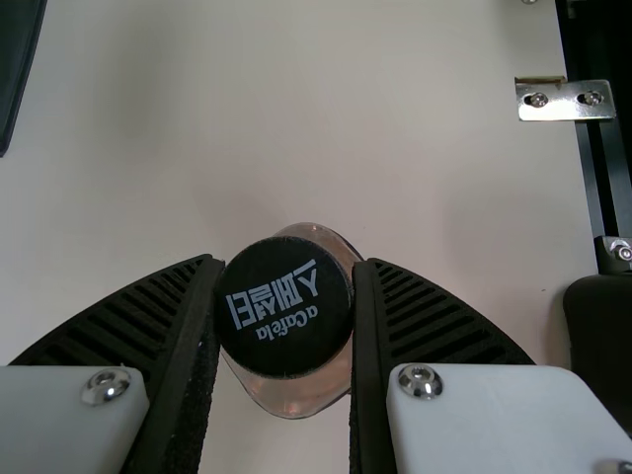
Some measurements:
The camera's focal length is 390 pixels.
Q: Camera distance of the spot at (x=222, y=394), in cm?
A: approx. 26.1 cm
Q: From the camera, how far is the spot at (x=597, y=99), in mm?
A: approx. 298 mm
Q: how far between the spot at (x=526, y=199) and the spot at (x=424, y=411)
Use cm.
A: approx. 26.3 cm
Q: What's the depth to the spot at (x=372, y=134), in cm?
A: approx. 30.3 cm
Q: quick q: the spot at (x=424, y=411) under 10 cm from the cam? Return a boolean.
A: true
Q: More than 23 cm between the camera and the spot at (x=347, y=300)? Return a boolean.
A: false
